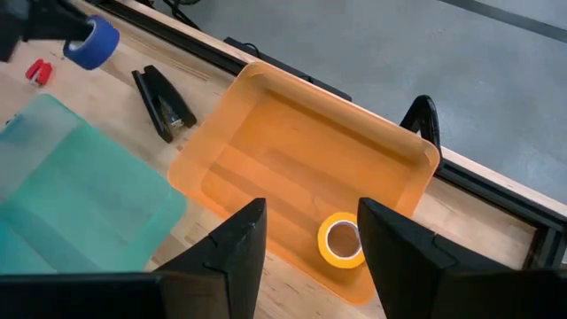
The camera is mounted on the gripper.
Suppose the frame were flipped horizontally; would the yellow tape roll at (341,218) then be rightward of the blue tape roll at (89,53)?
No
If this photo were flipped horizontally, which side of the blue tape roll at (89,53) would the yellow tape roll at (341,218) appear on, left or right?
Left
